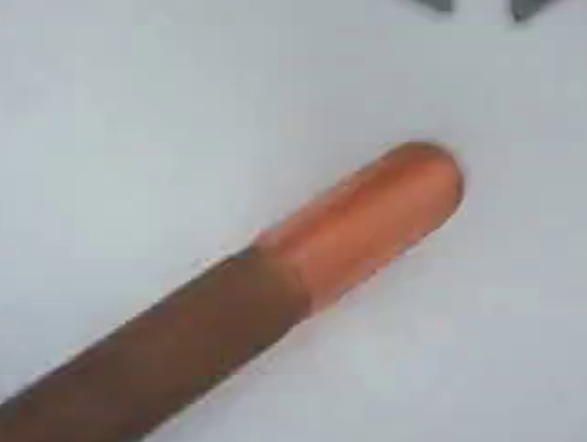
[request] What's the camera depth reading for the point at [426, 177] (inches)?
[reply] Approximately 6.2 inches
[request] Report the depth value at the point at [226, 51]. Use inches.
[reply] Approximately 6.8 inches
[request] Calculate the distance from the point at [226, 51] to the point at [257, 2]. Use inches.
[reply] Approximately 0.5 inches
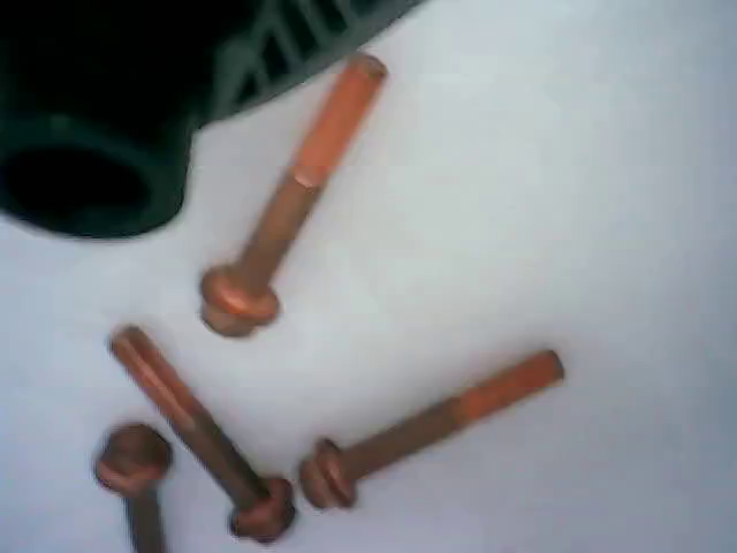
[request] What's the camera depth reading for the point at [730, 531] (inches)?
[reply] Approximately 8.7 inches
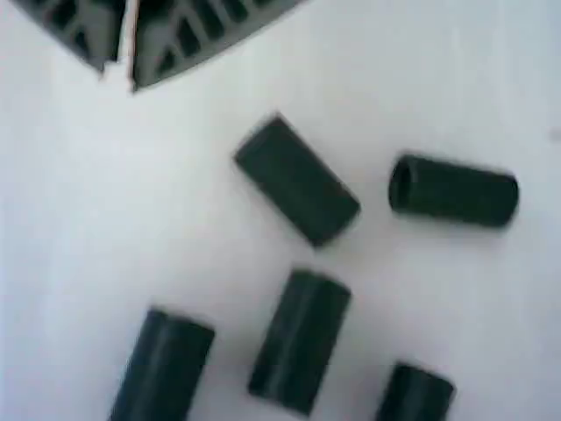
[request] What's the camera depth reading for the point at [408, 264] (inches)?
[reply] Approximately 9.5 inches
